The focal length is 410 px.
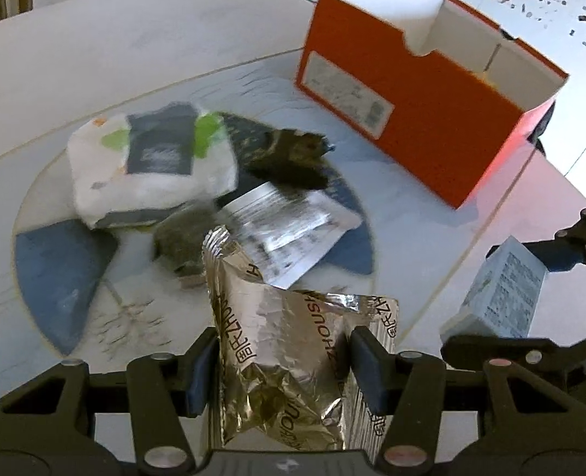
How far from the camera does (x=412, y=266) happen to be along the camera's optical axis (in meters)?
0.284

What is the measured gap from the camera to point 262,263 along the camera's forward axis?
236 millimetres

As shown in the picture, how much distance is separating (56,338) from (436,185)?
0.306 m

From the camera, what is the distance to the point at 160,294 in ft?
0.743

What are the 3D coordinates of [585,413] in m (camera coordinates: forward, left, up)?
(0.061, -0.058, -0.035)

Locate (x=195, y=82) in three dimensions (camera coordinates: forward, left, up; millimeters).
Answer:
(366, 93, 149)

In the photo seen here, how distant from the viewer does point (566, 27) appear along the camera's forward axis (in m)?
1.364

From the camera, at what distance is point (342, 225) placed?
0.278 m

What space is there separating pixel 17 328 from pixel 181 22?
0.412 meters

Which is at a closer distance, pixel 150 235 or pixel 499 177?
pixel 150 235

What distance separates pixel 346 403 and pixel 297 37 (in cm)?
46.6

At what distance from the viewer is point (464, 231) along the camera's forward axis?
32.2 cm

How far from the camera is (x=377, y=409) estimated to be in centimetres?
9.5

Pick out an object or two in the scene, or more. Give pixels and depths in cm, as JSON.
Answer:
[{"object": "crumpled foil packet", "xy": [285, 367], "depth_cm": 12.1}]

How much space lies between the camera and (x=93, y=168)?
0.229 meters

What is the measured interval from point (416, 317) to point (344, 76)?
0.722 feet

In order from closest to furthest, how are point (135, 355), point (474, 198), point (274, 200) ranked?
point (135, 355) → point (274, 200) → point (474, 198)

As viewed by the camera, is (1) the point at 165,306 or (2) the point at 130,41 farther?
(2) the point at 130,41
